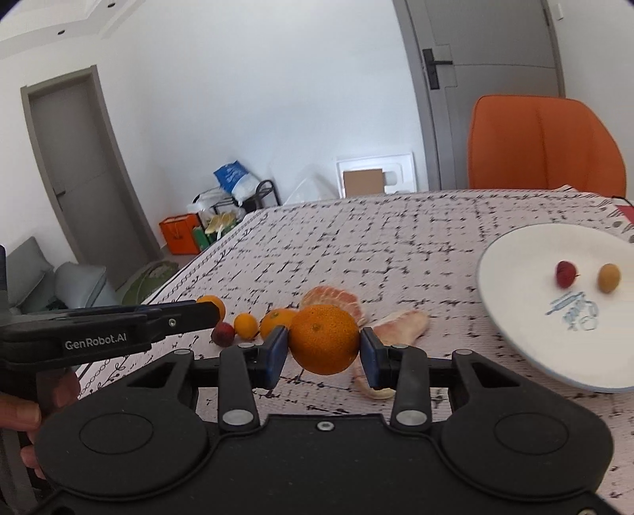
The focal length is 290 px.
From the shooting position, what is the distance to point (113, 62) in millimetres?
1657

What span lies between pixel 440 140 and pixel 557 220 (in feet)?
4.285

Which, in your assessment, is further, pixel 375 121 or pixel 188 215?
pixel 188 215

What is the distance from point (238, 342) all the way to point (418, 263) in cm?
20.1

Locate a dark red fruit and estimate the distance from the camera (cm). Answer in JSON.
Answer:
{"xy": [222, 333], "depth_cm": 25.6}

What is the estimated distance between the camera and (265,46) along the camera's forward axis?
4.640ft

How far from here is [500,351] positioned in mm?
185

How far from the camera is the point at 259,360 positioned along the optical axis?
3.68 inches

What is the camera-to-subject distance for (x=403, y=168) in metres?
1.562

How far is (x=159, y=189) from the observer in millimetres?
2312

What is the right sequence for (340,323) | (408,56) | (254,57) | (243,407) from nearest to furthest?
(243,407)
(340,323)
(408,56)
(254,57)

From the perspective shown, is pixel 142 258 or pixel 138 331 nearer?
pixel 138 331

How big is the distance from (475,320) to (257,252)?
1.024 feet

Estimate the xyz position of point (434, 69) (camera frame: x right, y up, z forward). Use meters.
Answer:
(0.564, 0.998, 1.208)

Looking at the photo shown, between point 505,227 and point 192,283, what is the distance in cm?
42.6

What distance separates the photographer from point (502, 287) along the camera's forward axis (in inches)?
8.40

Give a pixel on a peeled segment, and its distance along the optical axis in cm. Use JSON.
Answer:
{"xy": [402, 323], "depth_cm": 22.2}

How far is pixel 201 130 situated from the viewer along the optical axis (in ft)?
6.135

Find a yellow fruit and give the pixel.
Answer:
[609, 278]

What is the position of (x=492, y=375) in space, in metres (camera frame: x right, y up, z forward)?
(0.049, -0.033, 0.072)

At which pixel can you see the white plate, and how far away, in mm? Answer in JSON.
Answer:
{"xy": [515, 257], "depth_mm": 230}
